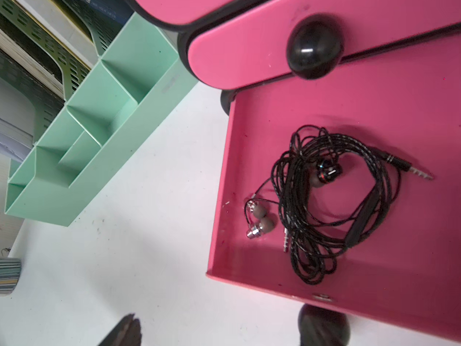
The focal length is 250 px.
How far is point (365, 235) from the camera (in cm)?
16.4
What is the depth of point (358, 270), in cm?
16.7
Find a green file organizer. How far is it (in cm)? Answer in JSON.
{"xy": [138, 82], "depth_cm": 35.7}
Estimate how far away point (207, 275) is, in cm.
18.8
